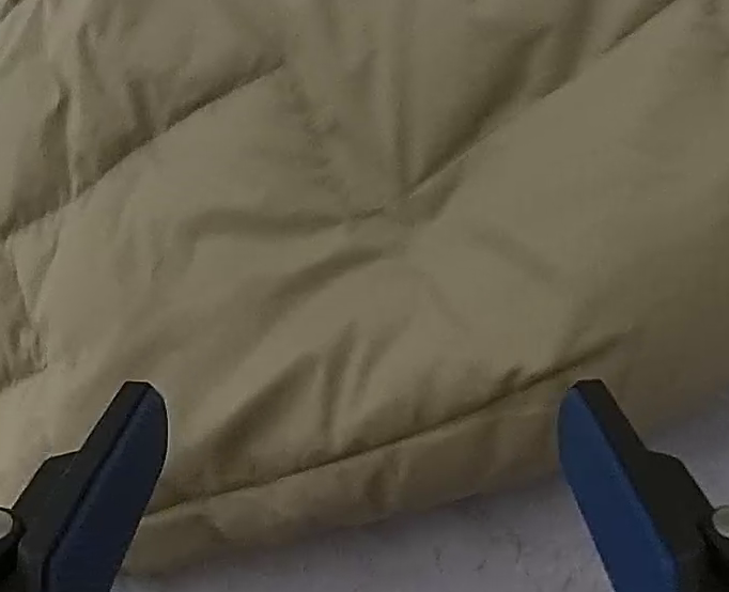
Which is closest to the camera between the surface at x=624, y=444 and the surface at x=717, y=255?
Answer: The surface at x=624, y=444.
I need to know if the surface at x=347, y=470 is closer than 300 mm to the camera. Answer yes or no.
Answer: Yes.
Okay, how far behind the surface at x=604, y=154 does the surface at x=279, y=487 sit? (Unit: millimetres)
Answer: Approximately 49 mm.
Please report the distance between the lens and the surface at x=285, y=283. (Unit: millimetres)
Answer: Approximately 194 mm.
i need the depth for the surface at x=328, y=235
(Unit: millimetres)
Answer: Approximately 193 mm.
